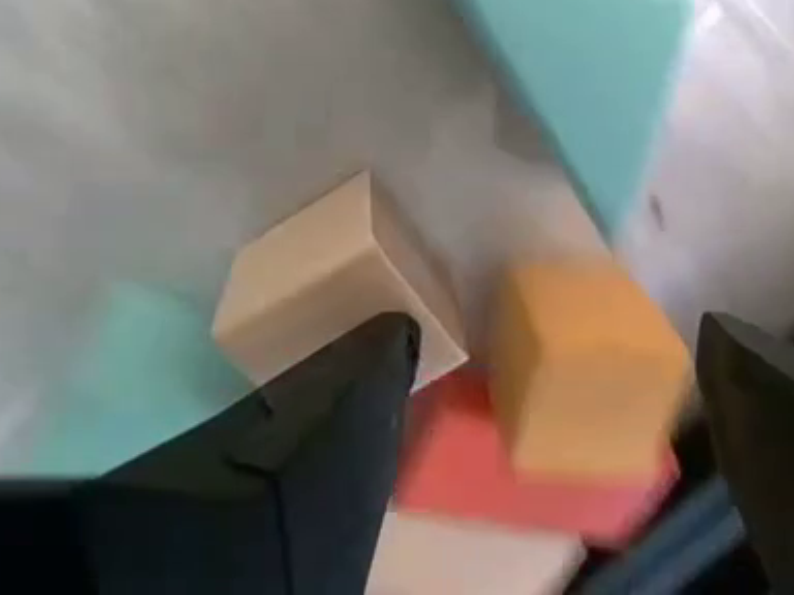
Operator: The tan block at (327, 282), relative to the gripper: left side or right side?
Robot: left
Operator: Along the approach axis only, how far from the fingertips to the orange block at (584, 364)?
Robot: around 0.6 cm
